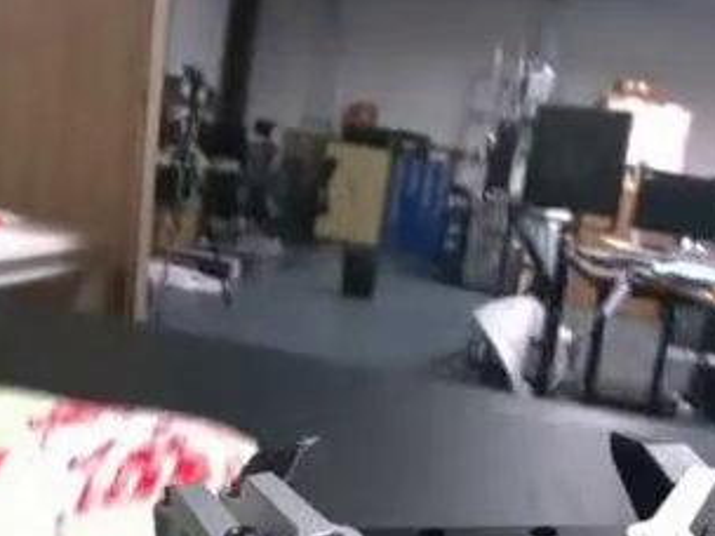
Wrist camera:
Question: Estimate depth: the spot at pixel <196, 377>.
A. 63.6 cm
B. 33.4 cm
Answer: A

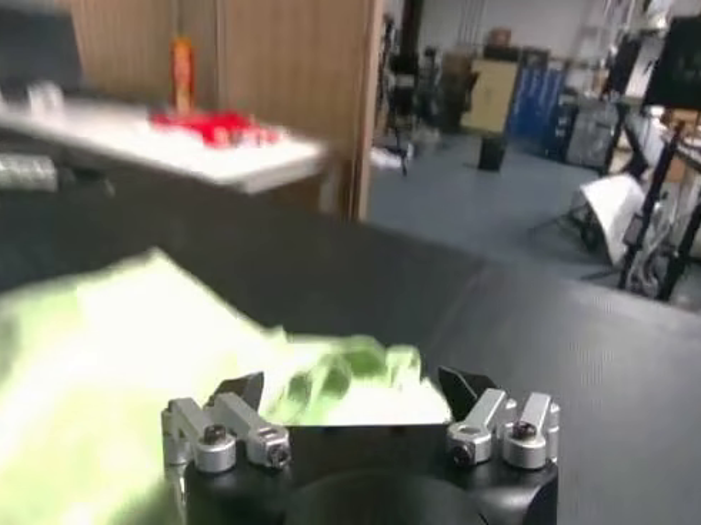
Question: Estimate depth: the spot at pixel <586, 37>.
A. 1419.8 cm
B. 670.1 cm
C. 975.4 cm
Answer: B

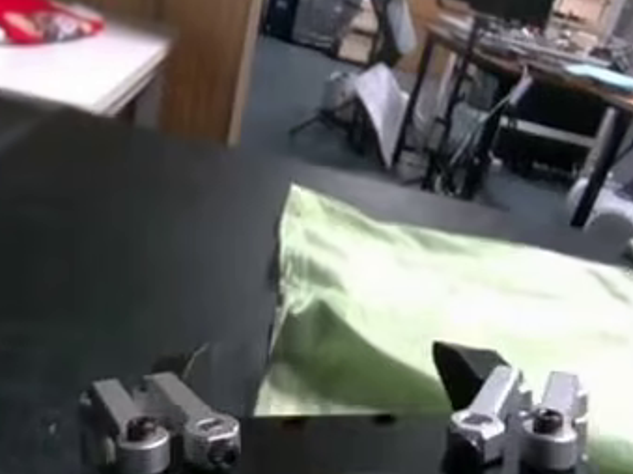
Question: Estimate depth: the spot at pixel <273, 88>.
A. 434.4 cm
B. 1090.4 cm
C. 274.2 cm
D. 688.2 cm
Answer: A

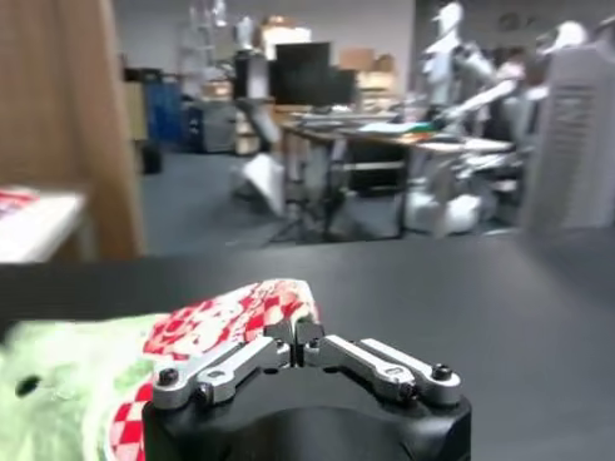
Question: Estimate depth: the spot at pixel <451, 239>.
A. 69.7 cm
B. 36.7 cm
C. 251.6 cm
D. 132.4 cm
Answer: A

